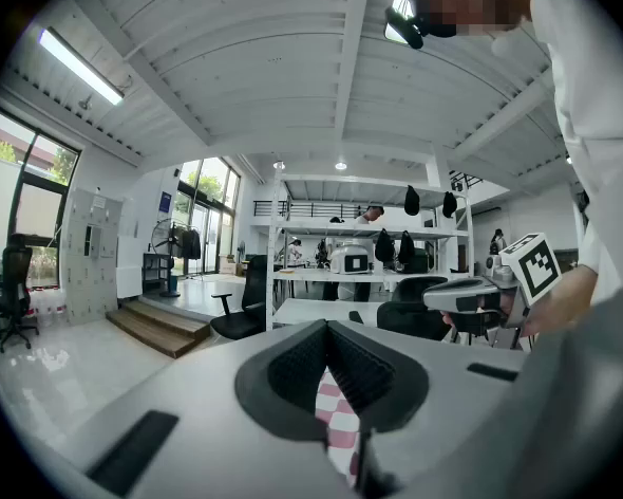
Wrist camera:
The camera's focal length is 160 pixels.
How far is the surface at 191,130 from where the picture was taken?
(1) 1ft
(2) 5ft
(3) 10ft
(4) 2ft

(2)

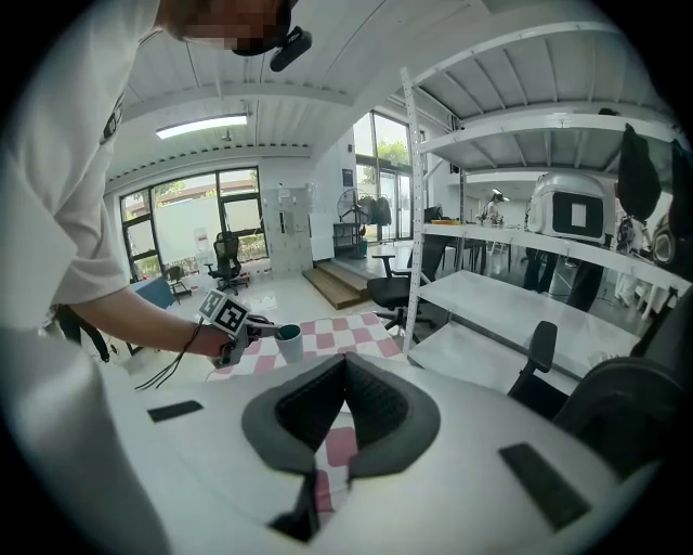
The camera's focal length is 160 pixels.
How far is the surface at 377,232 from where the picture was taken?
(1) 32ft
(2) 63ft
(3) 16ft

(3)

